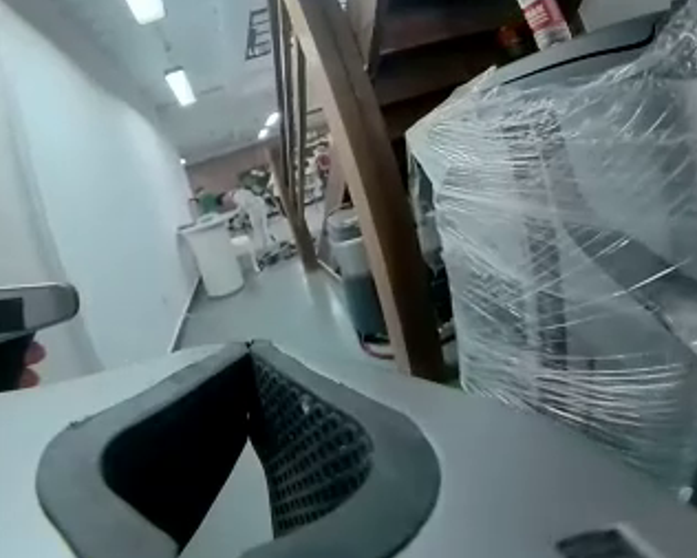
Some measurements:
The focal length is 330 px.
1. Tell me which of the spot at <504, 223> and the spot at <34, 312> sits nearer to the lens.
the spot at <34, 312>
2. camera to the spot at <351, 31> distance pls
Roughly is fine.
97 cm
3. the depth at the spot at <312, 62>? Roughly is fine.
104 cm
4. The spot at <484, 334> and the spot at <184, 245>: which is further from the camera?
the spot at <184, 245>
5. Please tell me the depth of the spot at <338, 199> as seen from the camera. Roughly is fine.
200 cm
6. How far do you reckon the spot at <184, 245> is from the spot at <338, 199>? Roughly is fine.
233 cm
